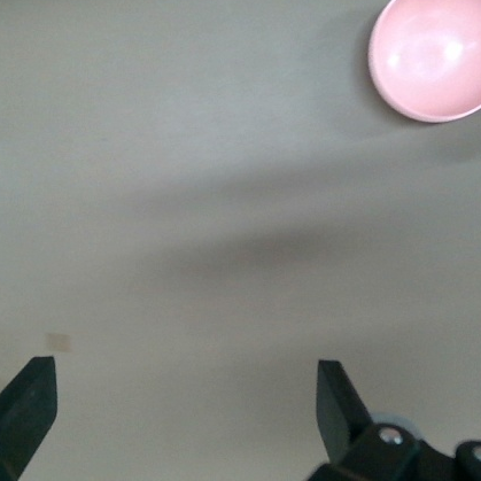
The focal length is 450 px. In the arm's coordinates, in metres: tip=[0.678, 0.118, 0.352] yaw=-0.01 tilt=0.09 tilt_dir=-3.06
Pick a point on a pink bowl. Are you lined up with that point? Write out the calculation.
Pink bowl: pixel (448, 36)
Going straight down, the gripper lands at: (236, 220)
Error right in the image ≈ 0.219 m
Error up in the image ≈ 0.193 m
Image right, in the arm's axes = (cos(yaw), sin(yaw)) = (cos(-0.01), sin(-0.01)) = (1.000, -0.010)
Image up, in the arm's axes = (-sin(yaw), cos(yaw)) = (0.010, 1.000)
Move = error right × image right + error up × image up = 0.219 × (1.000, -0.010) + 0.193 × (0.010, 1.000) = (0.221, 0.191) m
Goal = tip + move = (0.678, 0.118) + (0.221, 0.191) = (0.899, 0.309) m
Distance to move = √(0.221² + 0.191²) = 0.292 m
Lined up (within 0.02 m)? 0.292 ≥ 0.02, so no
